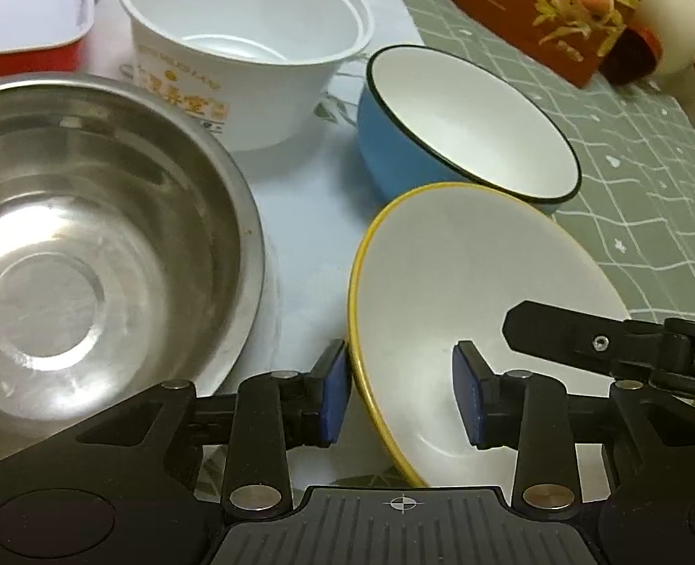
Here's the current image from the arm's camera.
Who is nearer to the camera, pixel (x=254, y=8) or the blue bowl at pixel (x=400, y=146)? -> The blue bowl at pixel (x=400, y=146).
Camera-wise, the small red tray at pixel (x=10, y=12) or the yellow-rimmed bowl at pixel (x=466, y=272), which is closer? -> The yellow-rimmed bowl.
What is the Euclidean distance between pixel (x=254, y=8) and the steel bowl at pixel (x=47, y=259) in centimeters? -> 22.2 centimeters.
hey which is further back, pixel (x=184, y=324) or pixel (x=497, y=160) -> Pixel (x=497, y=160).
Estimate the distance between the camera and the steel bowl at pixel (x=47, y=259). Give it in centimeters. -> 18.8 centimeters.
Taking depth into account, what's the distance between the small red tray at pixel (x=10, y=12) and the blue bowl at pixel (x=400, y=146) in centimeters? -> 30.8 centimeters.
